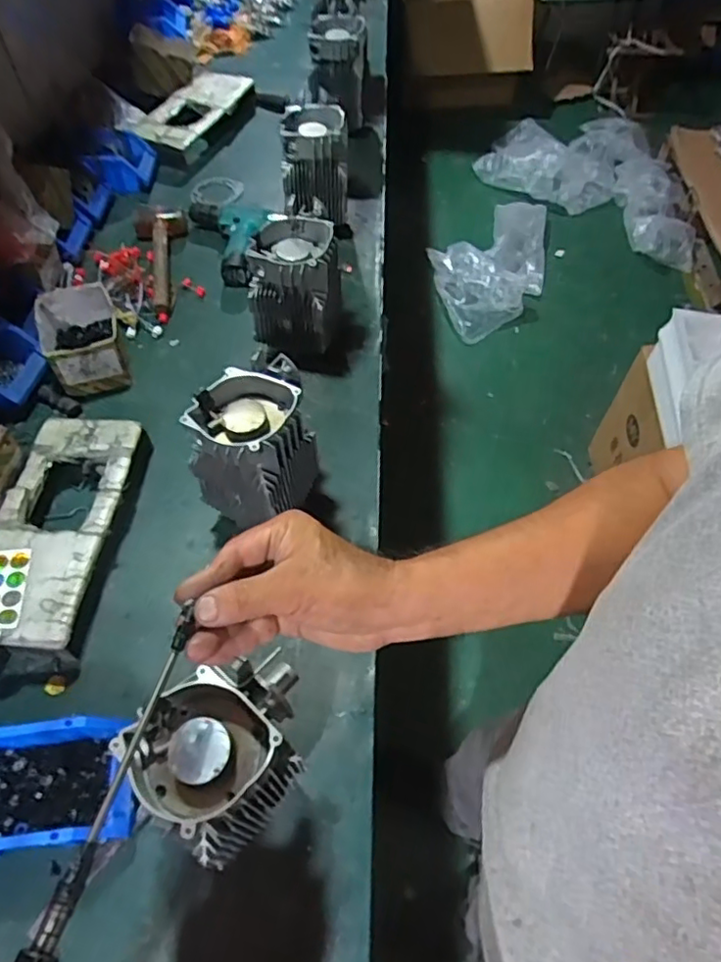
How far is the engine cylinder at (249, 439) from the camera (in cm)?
79.7
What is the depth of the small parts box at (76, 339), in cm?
99.1
